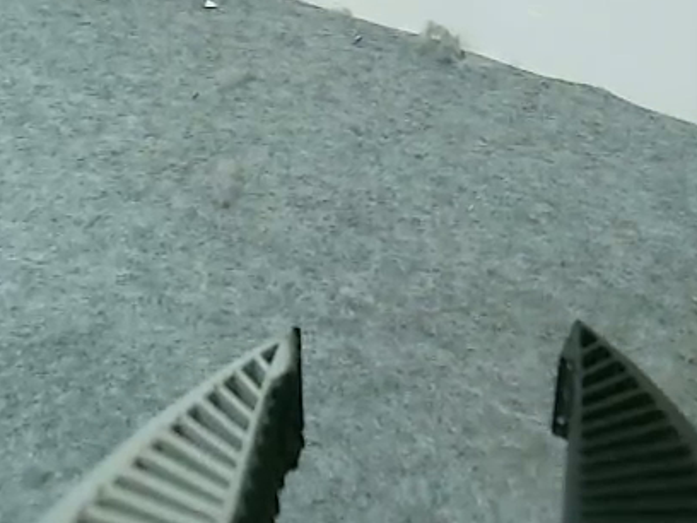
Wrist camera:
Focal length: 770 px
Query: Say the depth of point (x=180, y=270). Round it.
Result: Point (x=180, y=270) sits about 28 cm away.
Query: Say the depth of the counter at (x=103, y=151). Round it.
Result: The counter at (x=103, y=151) sits about 33 cm away.
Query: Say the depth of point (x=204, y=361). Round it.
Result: Point (x=204, y=361) sits about 25 cm away.
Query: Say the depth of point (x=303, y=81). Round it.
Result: Point (x=303, y=81) sits about 38 cm away.
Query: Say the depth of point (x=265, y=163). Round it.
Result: Point (x=265, y=163) sits about 33 cm away.
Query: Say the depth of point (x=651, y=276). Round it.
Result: Point (x=651, y=276) sits about 29 cm away.
